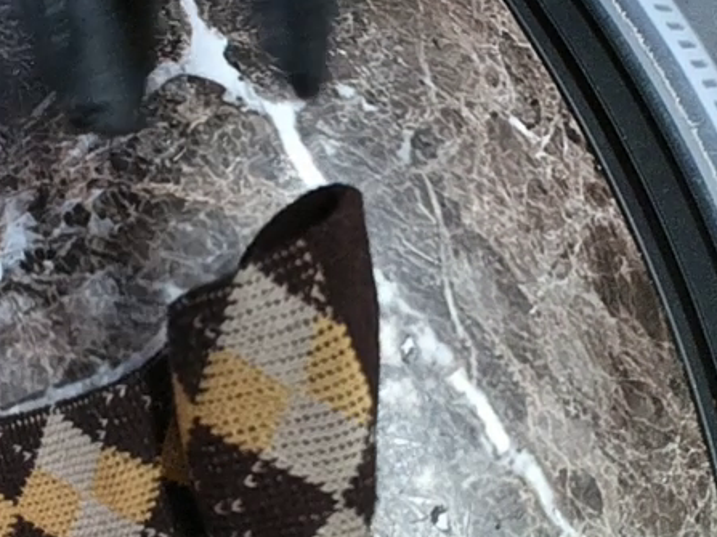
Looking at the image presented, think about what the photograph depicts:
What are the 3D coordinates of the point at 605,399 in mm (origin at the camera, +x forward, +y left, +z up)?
(142, -70, -36)

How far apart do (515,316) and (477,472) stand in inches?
1.61

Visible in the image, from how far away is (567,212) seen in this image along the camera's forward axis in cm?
15.7

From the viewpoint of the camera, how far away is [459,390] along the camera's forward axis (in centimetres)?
12.7

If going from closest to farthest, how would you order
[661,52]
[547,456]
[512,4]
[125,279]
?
[125,279] < [547,456] < [512,4] < [661,52]

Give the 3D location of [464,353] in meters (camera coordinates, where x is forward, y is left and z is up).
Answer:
(0.131, -0.026, -0.020)

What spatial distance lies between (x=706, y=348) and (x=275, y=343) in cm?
15.8

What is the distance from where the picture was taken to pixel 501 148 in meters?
0.15

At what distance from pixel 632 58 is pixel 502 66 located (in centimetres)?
7.5

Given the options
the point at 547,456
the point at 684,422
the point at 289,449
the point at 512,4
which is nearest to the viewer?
the point at 289,449

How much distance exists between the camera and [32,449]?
8.6cm

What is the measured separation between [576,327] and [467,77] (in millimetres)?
80

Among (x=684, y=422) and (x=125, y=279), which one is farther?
(x=684, y=422)

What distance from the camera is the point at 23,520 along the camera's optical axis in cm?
8.2

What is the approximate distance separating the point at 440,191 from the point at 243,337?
3.14 inches

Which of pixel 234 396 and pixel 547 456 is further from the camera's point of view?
pixel 547 456

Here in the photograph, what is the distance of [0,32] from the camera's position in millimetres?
116

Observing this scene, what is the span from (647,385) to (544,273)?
0.05m

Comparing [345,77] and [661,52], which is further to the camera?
[661,52]

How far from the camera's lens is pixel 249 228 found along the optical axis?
4.82 inches

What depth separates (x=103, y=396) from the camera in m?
0.09

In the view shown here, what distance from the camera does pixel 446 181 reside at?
14.5 centimetres

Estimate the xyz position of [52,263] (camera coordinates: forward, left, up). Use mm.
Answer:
(105, 65, 1)
